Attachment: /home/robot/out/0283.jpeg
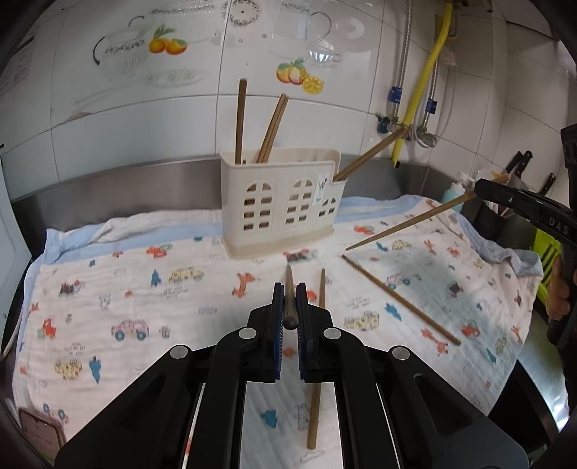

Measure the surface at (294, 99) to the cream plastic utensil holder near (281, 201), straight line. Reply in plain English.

Estimated: 8.6 in.

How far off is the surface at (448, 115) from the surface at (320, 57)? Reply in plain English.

Looks like 17.2 in.

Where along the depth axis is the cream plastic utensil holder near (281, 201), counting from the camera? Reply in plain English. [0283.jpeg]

Around 11.6 in.

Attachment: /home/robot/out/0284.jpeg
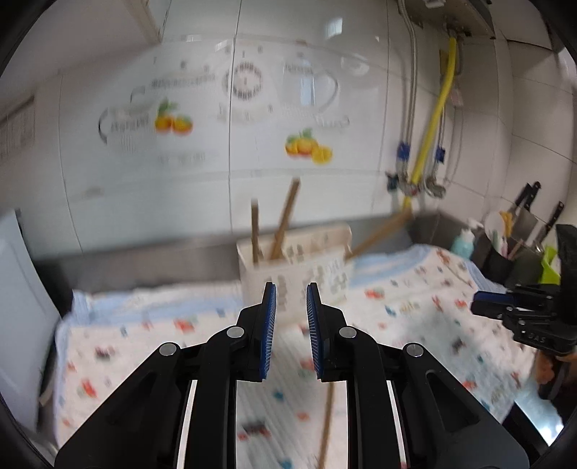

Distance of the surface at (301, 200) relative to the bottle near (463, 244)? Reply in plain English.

Roughly 18.8 in.

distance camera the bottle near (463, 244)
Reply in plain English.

Maybe 19.3 in.

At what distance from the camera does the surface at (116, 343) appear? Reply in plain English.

About 10.1 in.

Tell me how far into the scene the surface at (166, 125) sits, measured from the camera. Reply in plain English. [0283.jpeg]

11.6 in, roughly.

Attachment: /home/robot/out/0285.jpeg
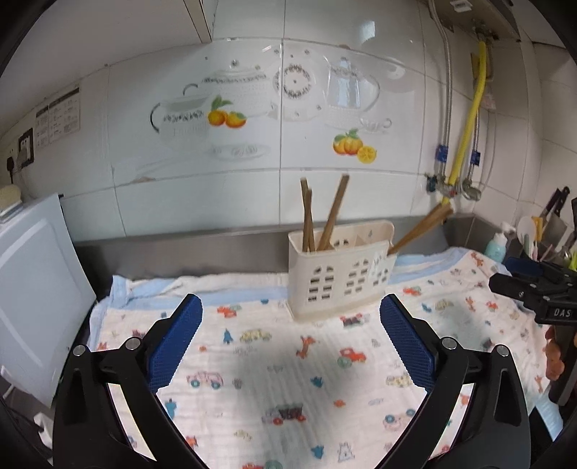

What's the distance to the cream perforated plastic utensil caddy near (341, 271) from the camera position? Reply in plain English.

Close to 12.6 in.

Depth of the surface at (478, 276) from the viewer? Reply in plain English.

17.3 in or so.

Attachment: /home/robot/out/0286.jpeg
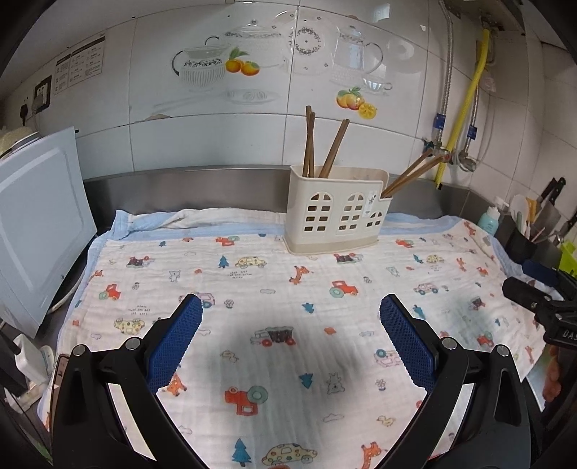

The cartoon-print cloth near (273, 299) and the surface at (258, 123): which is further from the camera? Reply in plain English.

The surface at (258, 123) is the farther one.

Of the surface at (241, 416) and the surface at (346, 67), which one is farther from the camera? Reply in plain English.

The surface at (346, 67), by depth.

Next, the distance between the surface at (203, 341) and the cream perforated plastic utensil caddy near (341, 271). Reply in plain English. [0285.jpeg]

Somewhere around 9.6 in.

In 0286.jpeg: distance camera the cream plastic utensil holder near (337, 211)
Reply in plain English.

Somewhere near 14.0 in.

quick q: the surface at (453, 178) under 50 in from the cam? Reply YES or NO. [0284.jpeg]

YES.

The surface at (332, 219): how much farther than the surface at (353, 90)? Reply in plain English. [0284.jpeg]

Around 4.9 in, I think.

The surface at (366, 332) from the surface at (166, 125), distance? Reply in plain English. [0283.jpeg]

Close to 16.7 in.

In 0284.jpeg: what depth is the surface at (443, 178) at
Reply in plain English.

The camera is 22.8 in from the surface at (443, 178).

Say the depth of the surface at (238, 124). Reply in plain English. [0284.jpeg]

That's 12.9 in.

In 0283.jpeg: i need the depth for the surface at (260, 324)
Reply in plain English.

That's 3.4 in.

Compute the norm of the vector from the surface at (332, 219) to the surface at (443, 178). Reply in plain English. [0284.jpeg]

Looks like 17.1 in.

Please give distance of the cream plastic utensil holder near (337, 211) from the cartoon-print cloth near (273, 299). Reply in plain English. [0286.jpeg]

Around 6.7 in.

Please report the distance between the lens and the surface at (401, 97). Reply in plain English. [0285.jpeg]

About 14.4 in from the camera.

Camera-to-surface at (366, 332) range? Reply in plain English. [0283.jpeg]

I'd say 9.4 in.

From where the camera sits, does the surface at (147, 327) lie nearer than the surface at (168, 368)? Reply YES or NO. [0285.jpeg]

NO.

